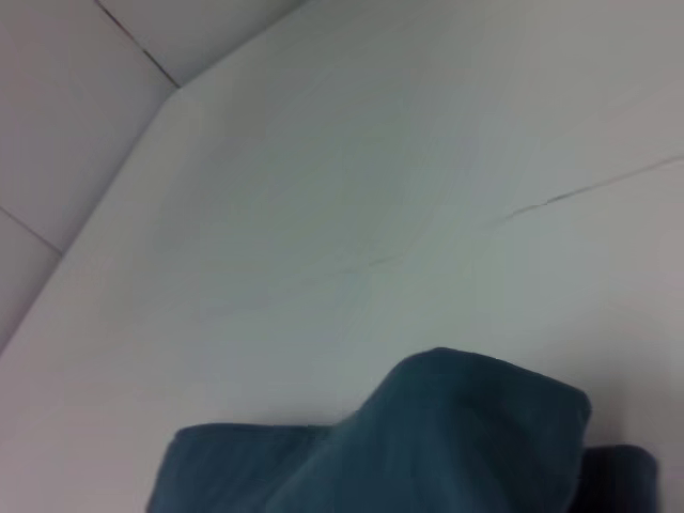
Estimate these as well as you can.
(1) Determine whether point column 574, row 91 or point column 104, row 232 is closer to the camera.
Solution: Point column 574, row 91
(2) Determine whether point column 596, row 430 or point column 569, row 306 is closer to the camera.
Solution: Point column 596, row 430
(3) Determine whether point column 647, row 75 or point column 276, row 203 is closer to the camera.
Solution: Point column 647, row 75
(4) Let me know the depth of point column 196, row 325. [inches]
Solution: 20.3 in
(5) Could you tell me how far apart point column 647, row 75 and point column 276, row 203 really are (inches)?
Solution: 12.3 in
